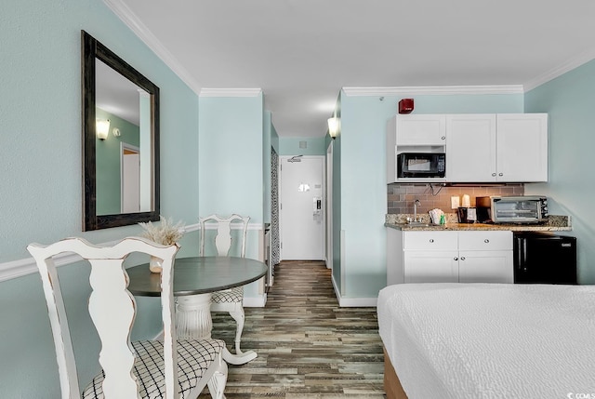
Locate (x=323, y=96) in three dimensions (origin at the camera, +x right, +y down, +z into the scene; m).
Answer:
(0.31, -1.23, 3.71)

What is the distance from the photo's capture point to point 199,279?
5.47 feet

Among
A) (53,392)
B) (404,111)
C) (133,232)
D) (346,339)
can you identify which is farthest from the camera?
(404,111)

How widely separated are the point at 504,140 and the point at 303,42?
2267 mm

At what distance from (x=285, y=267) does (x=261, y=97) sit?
306cm

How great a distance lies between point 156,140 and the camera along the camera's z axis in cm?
242

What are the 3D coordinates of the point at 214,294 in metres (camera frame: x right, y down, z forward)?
(-0.63, 0.72, 2.37)

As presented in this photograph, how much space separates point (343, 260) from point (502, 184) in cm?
197

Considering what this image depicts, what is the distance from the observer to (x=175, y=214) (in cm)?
287

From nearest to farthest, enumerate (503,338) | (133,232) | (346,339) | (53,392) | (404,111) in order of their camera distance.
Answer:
1. (503,338)
2. (53,392)
3. (133,232)
4. (346,339)
5. (404,111)

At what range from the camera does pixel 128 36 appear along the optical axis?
6.94 feet

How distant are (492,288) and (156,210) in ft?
7.52

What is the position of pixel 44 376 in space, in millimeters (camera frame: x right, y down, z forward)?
(-1131, 789, 1387)

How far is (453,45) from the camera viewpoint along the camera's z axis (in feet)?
8.25

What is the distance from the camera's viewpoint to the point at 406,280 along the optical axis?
2.89 meters

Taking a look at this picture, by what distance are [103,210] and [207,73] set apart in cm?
182

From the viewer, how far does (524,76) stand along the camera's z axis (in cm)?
315

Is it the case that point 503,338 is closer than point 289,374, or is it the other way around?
point 503,338

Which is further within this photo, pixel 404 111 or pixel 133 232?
pixel 404 111

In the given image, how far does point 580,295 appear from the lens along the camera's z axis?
143cm

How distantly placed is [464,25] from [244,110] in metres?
2.23

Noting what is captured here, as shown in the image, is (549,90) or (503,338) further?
(549,90)

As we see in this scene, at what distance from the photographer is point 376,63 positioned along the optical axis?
2.85m
